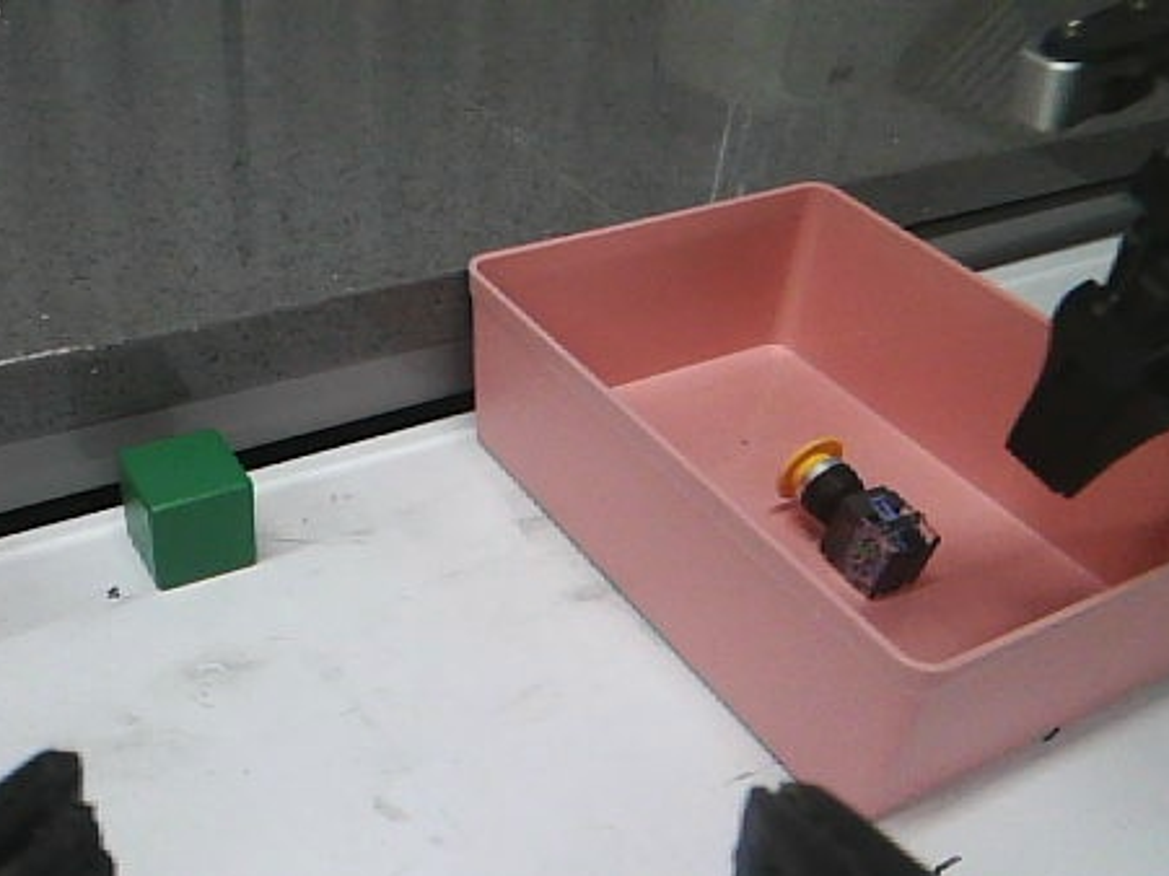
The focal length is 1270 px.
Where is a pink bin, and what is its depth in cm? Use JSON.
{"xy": [664, 356], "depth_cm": 73.1}
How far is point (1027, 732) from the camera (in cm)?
52.6
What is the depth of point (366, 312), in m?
0.62
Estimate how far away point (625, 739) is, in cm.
53.0
